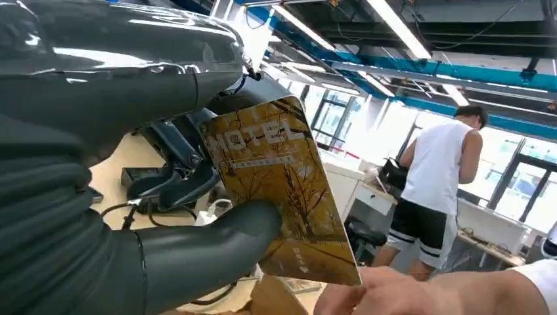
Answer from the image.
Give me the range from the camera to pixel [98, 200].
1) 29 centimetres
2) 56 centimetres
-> 2)
